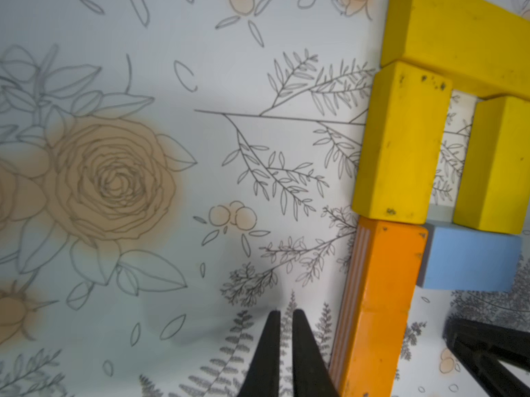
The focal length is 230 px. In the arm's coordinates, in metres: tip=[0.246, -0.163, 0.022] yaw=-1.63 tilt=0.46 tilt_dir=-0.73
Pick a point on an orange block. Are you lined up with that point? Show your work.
Orange block: at (380, 299)
Where the gripper would land: (276, 308)
Error right in the picture: about 0.042 m
Error up in the picture: about 0.005 m
Picture right, in the arm's axes = (cos(yaw), sin(yaw)) = (cos(-1.63), sin(-1.63)) = (-0.059, -0.998)
Picture up, in the arm's axes = (-sin(yaw), cos(yaw)) = (0.998, -0.059)
Move = error right * picture right + error up * picture up = 0.042 * (-0.059, -0.998) + 0.005 * (0.998, -0.059) = (0.003, -0.042) m
Goal = tip + move = (0.246, -0.163) + (0.003, -0.042) = (0.249, -0.205) m
Distance to move = sqrt(0.003^2 + (-0.042)^2) = 0.042 m
Lined up (within 0.02 m)? 0.042 >= 0.02, so no
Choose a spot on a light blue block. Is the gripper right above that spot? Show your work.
Light blue block: at (470, 257)
Where the gripper would land: (276, 308)
Error right in the picture: about 0.091 m
Error up in the picture: about 0.018 m
Picture right, in the arm's axes = (cos(yaw), sin(yaw)) = (cos(-1.63), sin(-1.63)) = (-0.059, -0.998)
Picture up, in the arm's axes = (-sin(yaw), cos(yaw)) = (0.998, -0.059)
Move = error right * picture right + error up * picture up = 0.091 * (-0.059, -0.998) + 0.018 * (0.998, -0.059) = (0.013, -0.092) m
Goal = tip + move = (0.246, -0.163) + (0.013, -0.092) = (0.259, -0.255) m
Distance to move = sqrt(0.013^2 + (-0.092)^2) = 0.093 m
Lined up (within 0.02 m)? 0.093 >= 0.02, so no
